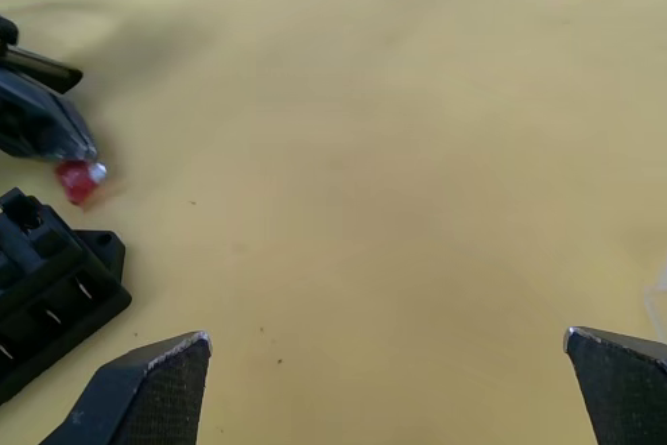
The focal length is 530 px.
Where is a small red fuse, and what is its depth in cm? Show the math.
Location: (78, 181)
Opposite edges: (66, 162), (95, 191)
Size in pixels = sqrt((95 - 66)^2 + (191 - 162)^2) = 41 px
Real size: about 1.7 cm
Distance = focal length * real size / size in pixels = 530 * 1.7 / 41 = 22.0 cm
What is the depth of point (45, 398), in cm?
17.0
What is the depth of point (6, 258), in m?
0.155
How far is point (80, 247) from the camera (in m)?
0.164
